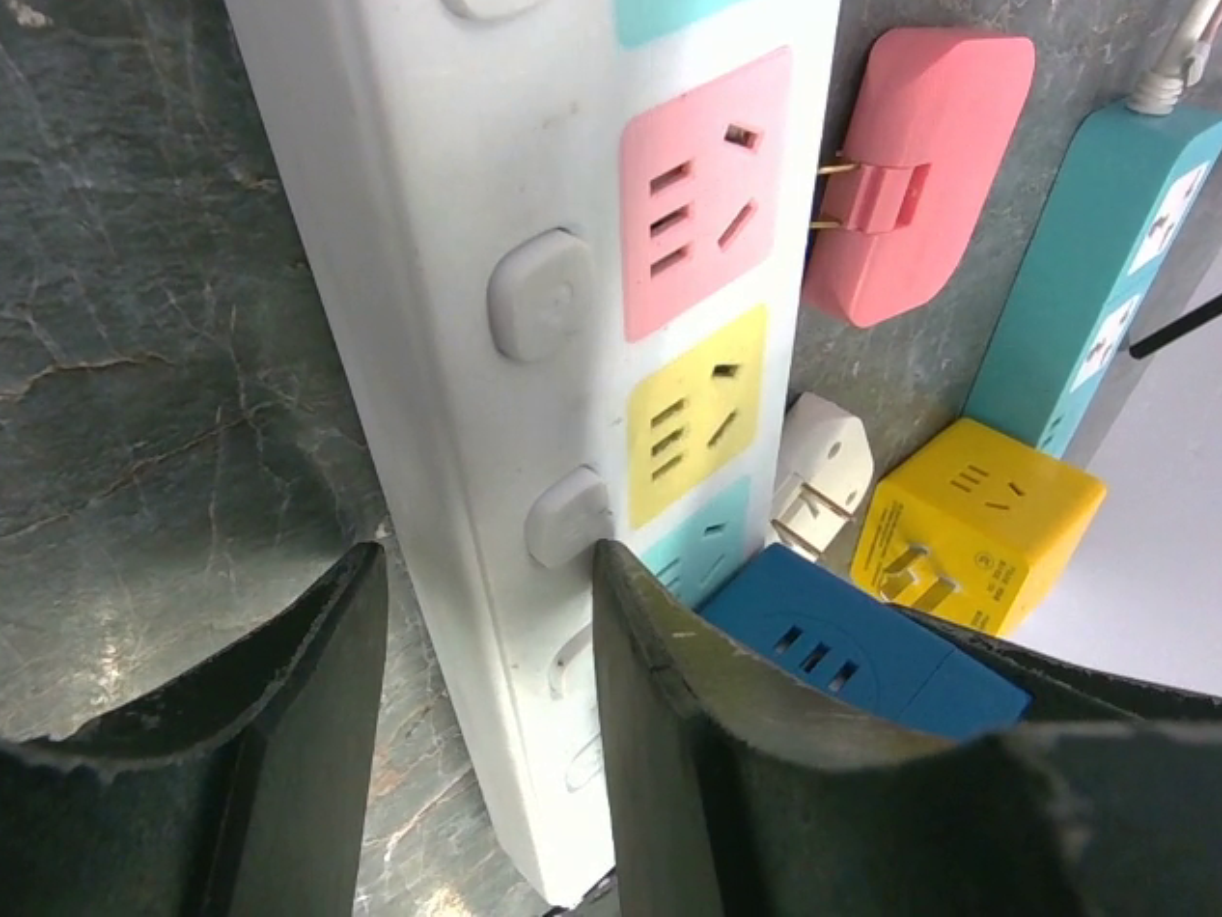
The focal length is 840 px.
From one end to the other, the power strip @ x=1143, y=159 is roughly 119mm.
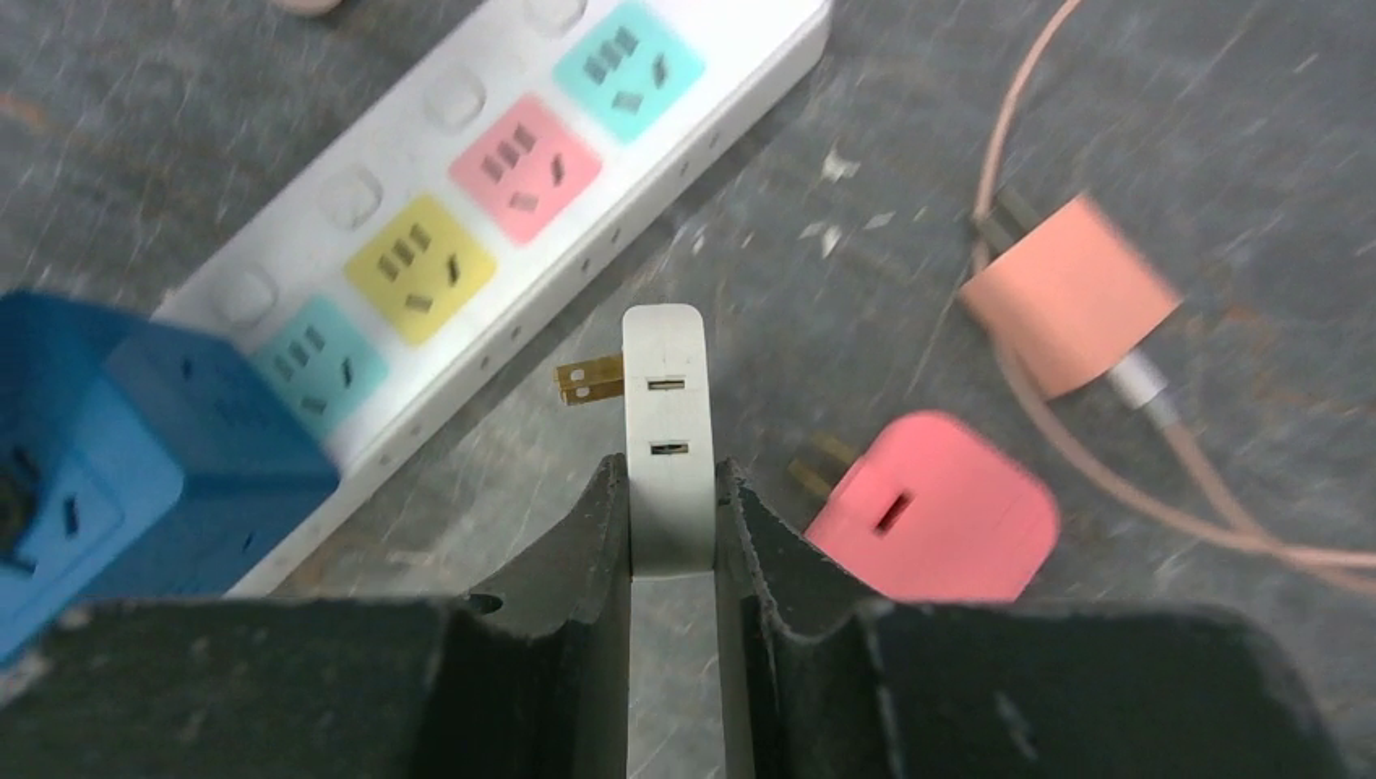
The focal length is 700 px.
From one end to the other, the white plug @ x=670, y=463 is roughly 53mm.
